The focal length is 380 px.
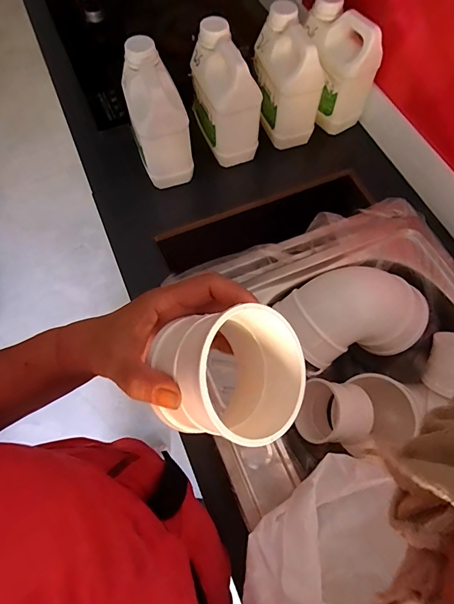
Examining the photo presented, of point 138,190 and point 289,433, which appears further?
point 138,190

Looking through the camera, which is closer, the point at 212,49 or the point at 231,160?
the point at 212,49

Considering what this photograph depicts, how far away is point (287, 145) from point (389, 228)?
0.244 meters

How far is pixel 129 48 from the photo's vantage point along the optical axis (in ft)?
1.807

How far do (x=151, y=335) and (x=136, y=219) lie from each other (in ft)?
1.619

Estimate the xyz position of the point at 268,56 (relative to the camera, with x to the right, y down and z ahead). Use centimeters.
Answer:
(6.6, -38.6, 59.7)

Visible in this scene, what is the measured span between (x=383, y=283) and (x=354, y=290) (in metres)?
0.041

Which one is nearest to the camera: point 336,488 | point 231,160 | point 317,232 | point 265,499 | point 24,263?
point 336,488

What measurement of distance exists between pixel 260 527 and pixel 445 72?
73.2cm

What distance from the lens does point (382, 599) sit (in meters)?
0.227

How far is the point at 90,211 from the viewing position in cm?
171.7

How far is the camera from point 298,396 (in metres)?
0.245

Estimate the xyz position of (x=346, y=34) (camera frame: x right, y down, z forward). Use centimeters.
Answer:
(18.2, -40.8, 57.7)

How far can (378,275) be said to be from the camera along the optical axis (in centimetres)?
51.3

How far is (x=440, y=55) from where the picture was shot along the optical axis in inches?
23.99

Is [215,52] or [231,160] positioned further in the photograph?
[231,160]

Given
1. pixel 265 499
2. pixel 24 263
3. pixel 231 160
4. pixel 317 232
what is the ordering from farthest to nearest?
1. pixel 24 263
2. pixel 231 160
3. pixel 317 232
4. pixel 265 499

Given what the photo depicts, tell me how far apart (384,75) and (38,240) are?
1580 mm

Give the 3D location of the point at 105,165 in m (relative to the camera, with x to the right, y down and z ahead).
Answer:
(-0.224, -0.253, 0.701)

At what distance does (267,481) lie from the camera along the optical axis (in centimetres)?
46.2

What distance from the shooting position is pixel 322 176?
2.178ft

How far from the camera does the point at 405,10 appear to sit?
563mm

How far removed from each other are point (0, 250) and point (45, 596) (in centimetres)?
183.1
